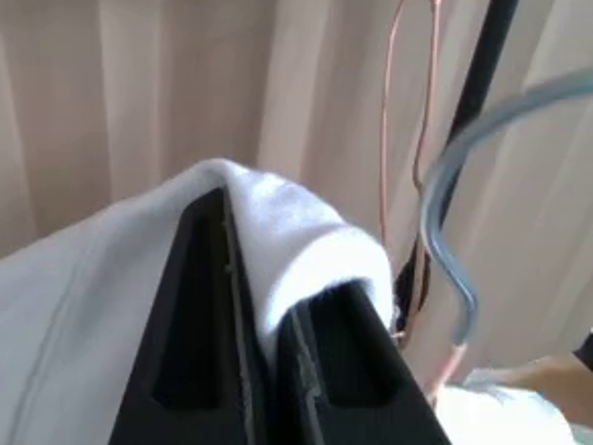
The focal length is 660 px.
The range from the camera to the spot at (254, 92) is 29 in.
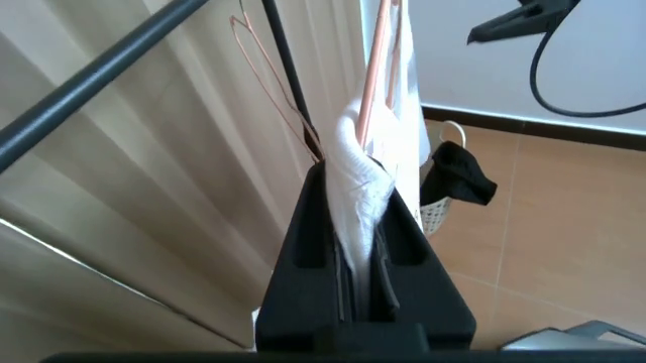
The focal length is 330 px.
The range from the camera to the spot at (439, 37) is 46 in.
